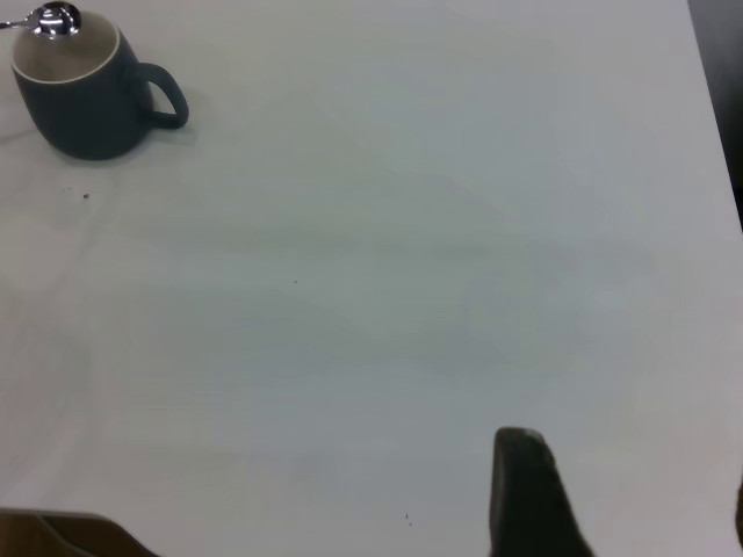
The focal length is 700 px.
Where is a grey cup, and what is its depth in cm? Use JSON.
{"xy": [81, 99], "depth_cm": 52.0}
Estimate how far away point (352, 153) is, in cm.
59.0
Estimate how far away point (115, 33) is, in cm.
52.7
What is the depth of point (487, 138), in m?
0.60
